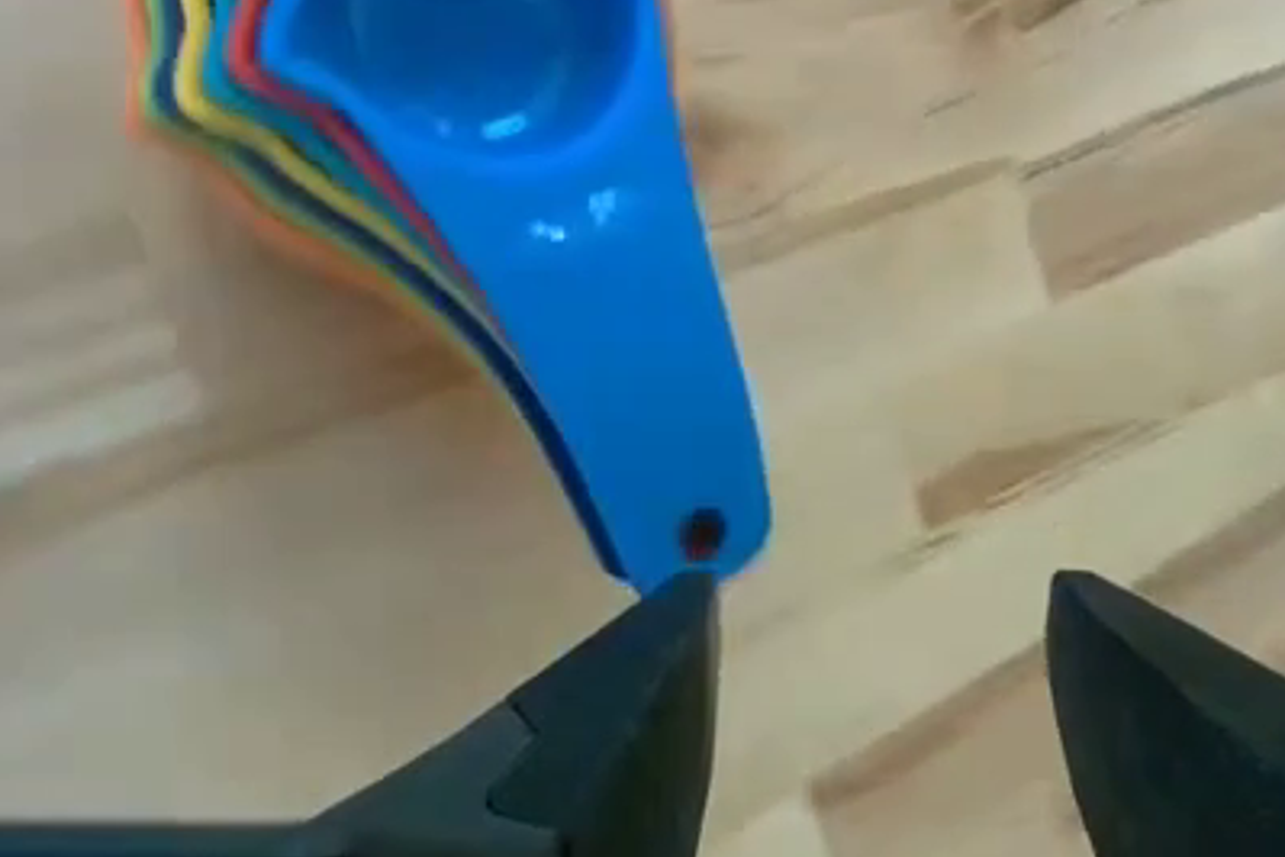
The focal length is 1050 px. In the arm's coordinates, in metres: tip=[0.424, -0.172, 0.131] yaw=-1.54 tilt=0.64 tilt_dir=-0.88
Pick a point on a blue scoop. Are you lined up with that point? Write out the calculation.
Blue scoop: at (462, 17)
Spot straight below the gripper: (619, 559)
Offset right in the image ≈ -0.029 m
Offset up in the image ≈ 0.086 m
Image right, in the arm's axes = (cos(yaw), sin(yaw)) = (cos(-1.54), sin(-1.54)) = (0.031, -1.000)
Image up, in the arm's axes = (-sin(yaw), cos(yaw)) = (1.000, 0.031)
Move = offset right × image right + offset up × image up = -0.029 × (0.031, -1.000) + 0.086 × (1.000, 0.031) = (0.085, 0.032) m
Target = tip + move = (0.424, -0.172) + (0.085, 0.032) = (0.509, -0.140) m
Distance to move = √(0.085² + 0.032²) = 0.091 m
Lined up (within 0.02 m)? 0.091 ≥ 0.02, so no
